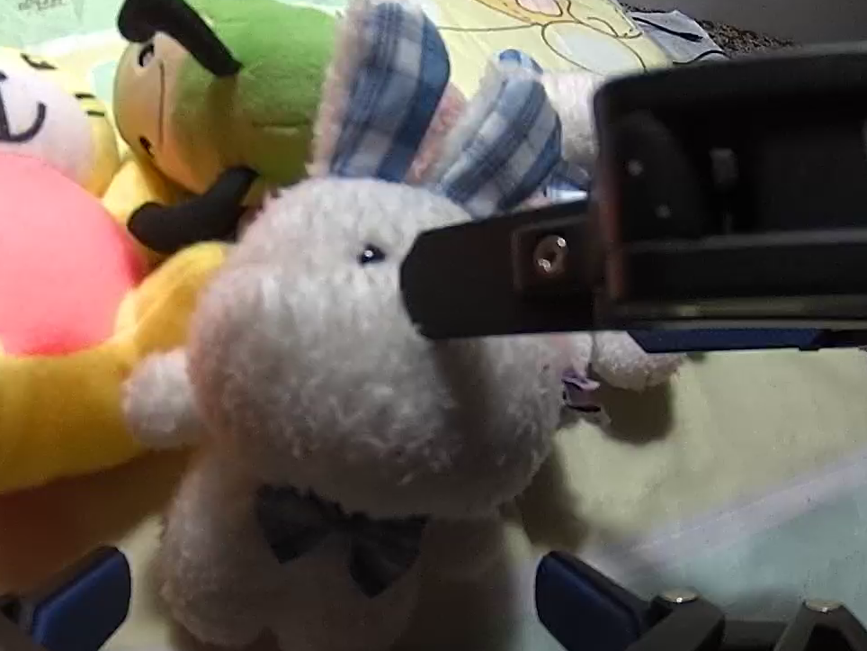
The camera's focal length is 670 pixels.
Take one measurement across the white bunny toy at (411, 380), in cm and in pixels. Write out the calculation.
Physical size ≈ 7.1 cm
Edges: (221, 269), (544, 458)
Size in pixels = sqrt((544 - 221)^2 + (458 - 269)^2) = 374 px
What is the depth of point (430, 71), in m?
0.137
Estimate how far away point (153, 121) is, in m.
0.190
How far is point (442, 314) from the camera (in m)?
0.105
